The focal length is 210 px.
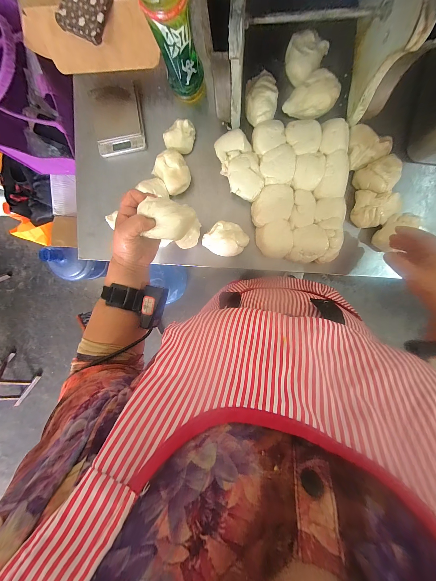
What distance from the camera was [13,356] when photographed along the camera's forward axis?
4.730 ft

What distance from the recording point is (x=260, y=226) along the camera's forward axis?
1.333 ft

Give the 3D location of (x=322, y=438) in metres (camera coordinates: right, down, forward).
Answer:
(0.073, 0.103, 0.146)

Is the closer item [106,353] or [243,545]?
[243,545]

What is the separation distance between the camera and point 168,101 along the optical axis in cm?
44.0

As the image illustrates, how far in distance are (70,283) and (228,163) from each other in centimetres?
143.0

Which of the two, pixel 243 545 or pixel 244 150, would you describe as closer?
pixel 243 545

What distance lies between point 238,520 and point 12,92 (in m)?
0.936

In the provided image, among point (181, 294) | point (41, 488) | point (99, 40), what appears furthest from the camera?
point (181, 294)

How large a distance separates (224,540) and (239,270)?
3.956ft

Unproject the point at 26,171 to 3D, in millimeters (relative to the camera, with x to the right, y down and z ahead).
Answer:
(-617, -385, 671)

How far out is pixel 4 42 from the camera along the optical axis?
0.379 meters

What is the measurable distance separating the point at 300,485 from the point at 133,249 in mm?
313

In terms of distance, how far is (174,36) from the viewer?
30.4cm

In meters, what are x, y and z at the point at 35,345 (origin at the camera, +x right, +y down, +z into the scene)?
(-1.246, 0.370, 1.430)

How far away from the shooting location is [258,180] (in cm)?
39.2

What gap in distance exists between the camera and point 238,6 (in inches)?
9.45

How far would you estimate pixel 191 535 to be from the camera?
0.116 meters

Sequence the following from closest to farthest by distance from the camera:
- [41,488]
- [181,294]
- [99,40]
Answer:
[41,488] → [99,40] → [181,294]

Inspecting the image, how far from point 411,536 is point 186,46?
0.581 metres

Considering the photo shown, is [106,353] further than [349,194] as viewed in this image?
No

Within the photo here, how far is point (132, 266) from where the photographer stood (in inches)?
12.74

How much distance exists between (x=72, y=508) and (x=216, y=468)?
0.086 m
